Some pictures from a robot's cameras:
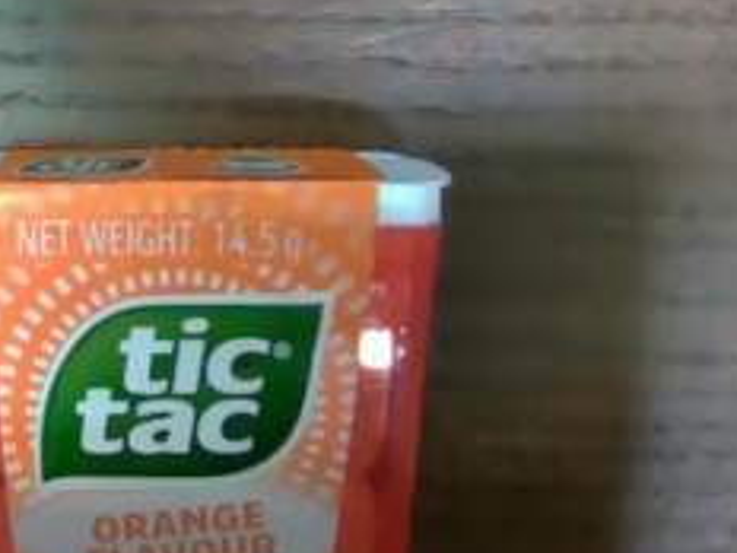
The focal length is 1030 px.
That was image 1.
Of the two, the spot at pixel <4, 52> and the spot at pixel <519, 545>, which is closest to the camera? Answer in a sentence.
From the camera's viewpoint, the closer of the spot at pixel <4, 52> and the spot at pixel <519, 545> is the spot at pixel <4, 52>.
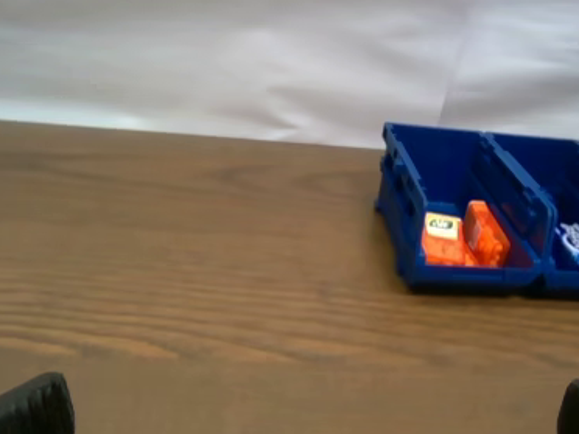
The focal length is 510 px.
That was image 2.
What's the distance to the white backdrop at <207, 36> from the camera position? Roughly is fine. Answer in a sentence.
The z-distance from the camera to the white backdrop at <207, 36> is 54 cm.
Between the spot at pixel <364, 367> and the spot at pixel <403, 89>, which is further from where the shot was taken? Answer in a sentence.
As for the spot at pixel <403, 89> and the spot at pixel <364, 367>, the farther away is the spot at pixel <403, 89>.
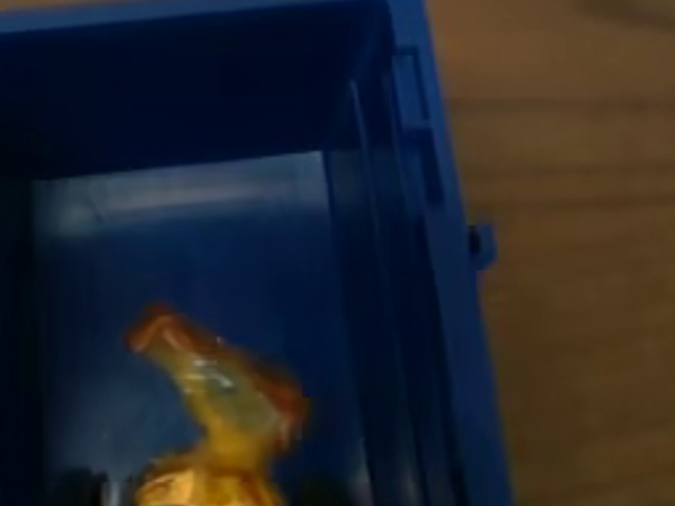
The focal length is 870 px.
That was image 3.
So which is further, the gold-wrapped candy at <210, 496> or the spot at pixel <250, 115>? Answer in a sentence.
Comparing the gold-wrapped candy at <210, 496> with the spot at pixel <250, 115>, the object at greater depth is the spot at pixel <250, 115>.
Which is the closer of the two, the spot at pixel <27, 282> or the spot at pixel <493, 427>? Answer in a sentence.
Between the spot at pixel <27, 282> and the spot at pixel <493, 427>, the lens is nearest to the spot at pixel <493, 427>.
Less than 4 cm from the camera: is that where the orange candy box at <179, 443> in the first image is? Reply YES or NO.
NO
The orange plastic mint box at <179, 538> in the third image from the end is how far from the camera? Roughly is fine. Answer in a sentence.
The orange plastic mint box at <179, 538> in the third image from the end is at a depth of 8 cm.
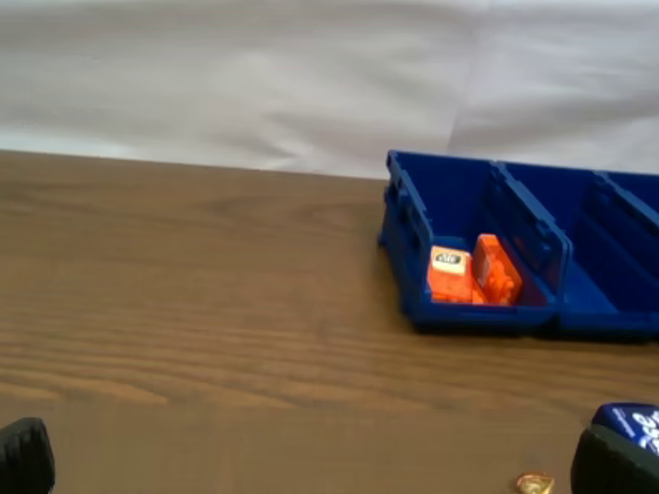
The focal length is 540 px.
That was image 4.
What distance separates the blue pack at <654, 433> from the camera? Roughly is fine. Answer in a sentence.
The blue pack at <654, 433> has a depth from the camera of 31 cm.
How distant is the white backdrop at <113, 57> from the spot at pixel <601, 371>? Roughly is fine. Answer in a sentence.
The real-world distance between the spot at pixel <601, 371> and the white backdrop at <113, 57> is approximately 51 cm.
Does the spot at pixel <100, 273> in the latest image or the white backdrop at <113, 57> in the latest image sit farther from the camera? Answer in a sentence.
Between the spot at pixel <100, 273> in the latest image and the white backdrop at <113, 57> in the latest image, the greater distance from the camera belongs to the white backdrop at <113, 57> in the latest image.
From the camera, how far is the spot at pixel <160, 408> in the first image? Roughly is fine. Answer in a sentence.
From the look of it, the spot at pixel <160, 408> in the first image is 7 cm from the camera.
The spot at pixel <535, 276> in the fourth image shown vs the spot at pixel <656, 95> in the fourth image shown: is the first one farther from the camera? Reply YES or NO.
NO
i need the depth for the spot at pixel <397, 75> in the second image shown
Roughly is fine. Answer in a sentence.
From the look of it, the spot at pixel <397, 75> in the second image shown is 56 cm from the camera.
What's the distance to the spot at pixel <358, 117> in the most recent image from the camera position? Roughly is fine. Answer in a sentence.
The spot at pixel <358, 117> in the most recent image lies at roughly 58 cm from the camera.
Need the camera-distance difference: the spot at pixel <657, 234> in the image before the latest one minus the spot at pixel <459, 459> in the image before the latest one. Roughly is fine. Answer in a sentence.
The additional distance from the camera to the spot at pixel <657, 234> in the image before the latest one, beyond the spot at pixel <459, 459> in the image before the latest one, is 10 cm.
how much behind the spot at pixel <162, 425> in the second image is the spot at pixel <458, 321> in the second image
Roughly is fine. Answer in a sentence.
The offset in depth of the spot at pixel <458, 321> in the second image relative to the spot at pixel <162, 425> in the second image is 9 cm.
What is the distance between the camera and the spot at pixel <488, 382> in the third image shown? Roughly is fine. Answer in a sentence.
The spot at pixel <488, 382> in the third image shown has a depth from the camera of 15 cm.
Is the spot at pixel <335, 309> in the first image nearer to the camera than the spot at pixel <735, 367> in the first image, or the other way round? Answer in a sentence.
When the spot at pixel <735, 367> in the first image and the spot at pixel <335, 309> in the first image are compared by distance to the camera, the closer is the spot at pixel <335, 309> in the first image.
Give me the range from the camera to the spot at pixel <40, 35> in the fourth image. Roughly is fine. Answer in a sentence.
The spot at pixel <40, 35> in the fourth image lies at roughly 51 cm from the camera.
